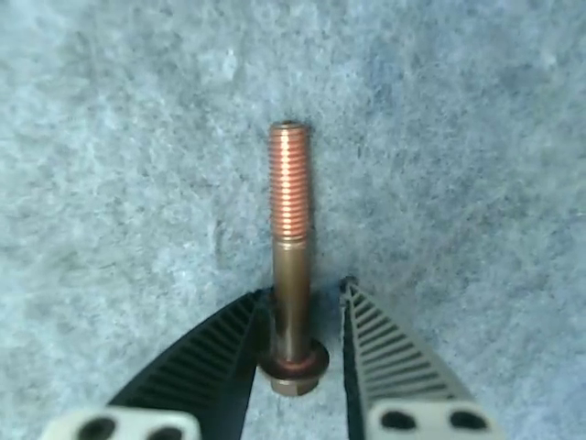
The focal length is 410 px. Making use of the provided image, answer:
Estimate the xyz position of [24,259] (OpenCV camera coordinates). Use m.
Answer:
(-0.067, 0.010, 0.103)

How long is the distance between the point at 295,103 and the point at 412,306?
0.246 feet

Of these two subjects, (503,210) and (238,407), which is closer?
(238,407)

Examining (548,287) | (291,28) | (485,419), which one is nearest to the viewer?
(485,419)

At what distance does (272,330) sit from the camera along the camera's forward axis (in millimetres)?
120

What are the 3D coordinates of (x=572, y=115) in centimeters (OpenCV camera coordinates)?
(7.5, -2.8, 11.2)

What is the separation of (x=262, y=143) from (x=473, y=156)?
0.058 metres

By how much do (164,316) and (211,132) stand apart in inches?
2.16

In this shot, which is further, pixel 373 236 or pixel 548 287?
pixel 548 287

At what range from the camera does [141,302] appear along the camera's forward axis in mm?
114

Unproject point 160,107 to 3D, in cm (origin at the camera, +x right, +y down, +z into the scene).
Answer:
(-3.0, -2.5, 9.2)

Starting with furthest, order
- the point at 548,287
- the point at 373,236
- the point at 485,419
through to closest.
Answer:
the point at 548,287
the point at 373,236
the point at 485,419

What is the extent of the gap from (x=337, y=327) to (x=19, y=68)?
0.348 feet

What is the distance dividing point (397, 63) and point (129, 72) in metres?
0.060

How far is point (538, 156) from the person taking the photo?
0.379 ft

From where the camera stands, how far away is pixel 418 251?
12.3cm

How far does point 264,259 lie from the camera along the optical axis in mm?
115

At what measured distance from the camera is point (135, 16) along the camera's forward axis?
3.30 inches

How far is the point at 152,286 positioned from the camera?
11.2 centimetres

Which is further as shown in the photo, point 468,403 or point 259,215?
point 259,215

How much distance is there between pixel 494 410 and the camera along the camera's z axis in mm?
163

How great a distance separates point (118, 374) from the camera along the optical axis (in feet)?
0.405

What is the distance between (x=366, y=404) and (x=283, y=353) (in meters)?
0.045
